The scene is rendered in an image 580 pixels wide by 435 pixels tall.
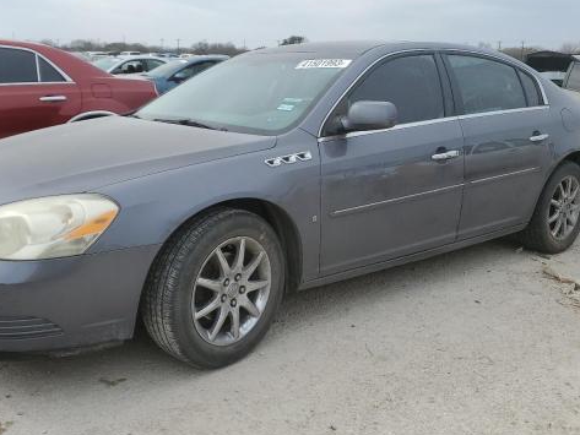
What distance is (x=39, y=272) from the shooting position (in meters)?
2.47

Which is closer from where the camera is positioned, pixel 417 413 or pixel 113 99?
pixel 417 413

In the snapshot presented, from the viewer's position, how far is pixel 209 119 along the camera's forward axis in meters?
3.58

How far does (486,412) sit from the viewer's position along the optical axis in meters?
2.74

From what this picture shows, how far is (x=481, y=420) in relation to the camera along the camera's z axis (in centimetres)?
269

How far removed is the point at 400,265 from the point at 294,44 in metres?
1.56

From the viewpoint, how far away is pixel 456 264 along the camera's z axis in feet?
15.0

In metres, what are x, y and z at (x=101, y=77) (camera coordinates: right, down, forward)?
(-1.81, -1.34, 6.40)

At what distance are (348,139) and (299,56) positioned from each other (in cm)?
81

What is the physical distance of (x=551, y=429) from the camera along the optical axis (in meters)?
2.64

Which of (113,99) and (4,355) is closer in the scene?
(4,355)

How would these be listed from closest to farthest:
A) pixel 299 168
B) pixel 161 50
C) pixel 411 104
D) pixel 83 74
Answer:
pixel 299 168 < pixel 411 104 < pixel 83 74 < pixel 161 50

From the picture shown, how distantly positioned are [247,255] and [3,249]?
106cm

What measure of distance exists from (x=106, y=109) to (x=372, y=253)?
3.67 m

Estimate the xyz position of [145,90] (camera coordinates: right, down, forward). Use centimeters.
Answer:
(-145, -128, 671)

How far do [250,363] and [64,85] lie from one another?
4038 mm

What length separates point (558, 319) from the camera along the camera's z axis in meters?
3.71

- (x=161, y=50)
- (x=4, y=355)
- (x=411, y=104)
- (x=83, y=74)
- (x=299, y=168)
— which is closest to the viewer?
(x=4, y=355)

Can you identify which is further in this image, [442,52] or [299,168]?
[442,52]

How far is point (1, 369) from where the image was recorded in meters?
2.95

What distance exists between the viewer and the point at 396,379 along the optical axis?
2992 mm

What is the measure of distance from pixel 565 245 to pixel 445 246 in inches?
53.6

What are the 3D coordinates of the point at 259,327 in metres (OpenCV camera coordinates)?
(-0.14, 0.51, 3.13)
